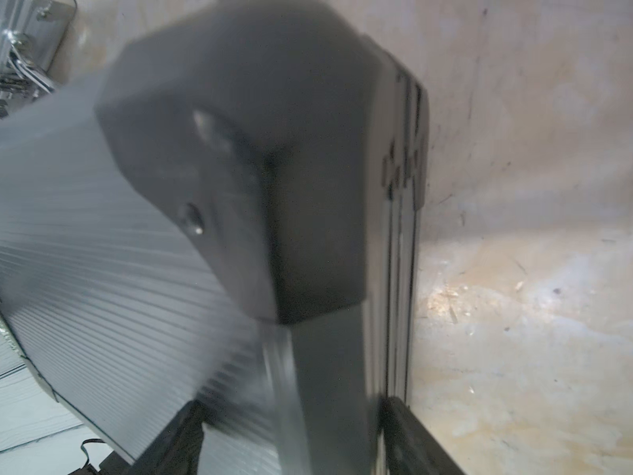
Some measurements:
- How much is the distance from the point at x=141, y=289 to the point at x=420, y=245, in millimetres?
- roughly 117 millimetres
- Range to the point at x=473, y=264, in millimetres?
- I'd say 125 millimetres.
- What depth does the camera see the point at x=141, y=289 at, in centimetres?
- It's about 7.2 centimetres away.
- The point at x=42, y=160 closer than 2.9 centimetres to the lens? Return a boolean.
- False
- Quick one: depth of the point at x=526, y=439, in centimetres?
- About 14.5 centimetres.
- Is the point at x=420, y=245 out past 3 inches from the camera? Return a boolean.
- True
